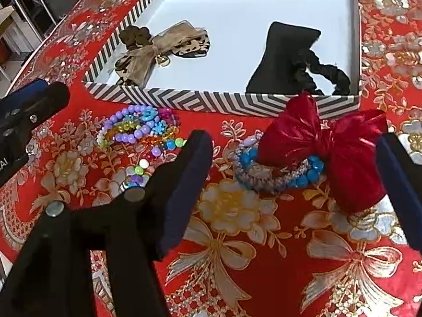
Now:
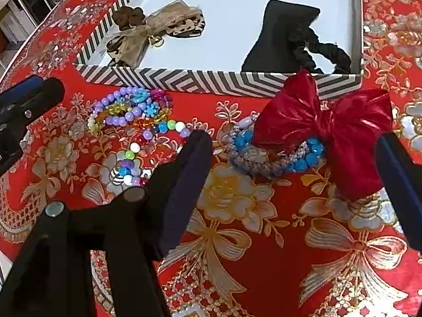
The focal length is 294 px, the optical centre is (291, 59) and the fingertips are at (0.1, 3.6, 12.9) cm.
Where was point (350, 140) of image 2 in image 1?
[349, 158]
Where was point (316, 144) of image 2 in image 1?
[317, 161]
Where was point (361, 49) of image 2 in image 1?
[359, 70]
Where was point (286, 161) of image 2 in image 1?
[288, 177]
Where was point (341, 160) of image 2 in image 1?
[340, 176]
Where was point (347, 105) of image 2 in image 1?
[346, 125]
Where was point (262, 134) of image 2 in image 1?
[266, 151]
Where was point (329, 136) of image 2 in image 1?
[329, 154]
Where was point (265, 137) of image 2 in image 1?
[269, 155]
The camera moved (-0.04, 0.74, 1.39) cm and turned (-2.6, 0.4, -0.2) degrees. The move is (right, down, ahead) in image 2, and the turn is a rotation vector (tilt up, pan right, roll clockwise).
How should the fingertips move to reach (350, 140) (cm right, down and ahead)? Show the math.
Match in image 1: (349, 158)
Lens distortion: small
With the camera's turn undone = (349, 158) rotated by (2.6, -0.4, 0.2) degrees = (346, 143)
Disparity in x = 346 − 350 = -4 px, too small to triangulate
Depth by eye ≈ 19.7 cm
Right of the camera ≈ 4.1 cm
Down from the camera ≈ 5.7 cm
From the fingertips = (right, down, depth) − fingertips = (4.1, 5.7, 19.7) − (0.1, 3.6, 12.9) = (4.0, 2.1, 6.8) cm
Between the fingers? no
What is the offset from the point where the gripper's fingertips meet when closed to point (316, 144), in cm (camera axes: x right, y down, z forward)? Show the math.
Match in image 1: (317, 161)
Lens distortion: small
With the camera's turn undone = (317, 161) rotated by (2.6, -0.4, 0.2) degrees = (314, 146)
Disparity in x = 314 − 316 = -2 px, too small to triangulate
Depth by eye ≈ 21.5 cm
Right of the camera ≈ 1.9 cm
Down from the camera ≈ 6.4 cm
From the fingertips = (right, down, depth) − fingertips = (1.9, 6.4, 21.5) − (0.1, 3.6, 12.9) = (1.8, 2.8, 8.6) cm
Between the fingers? no
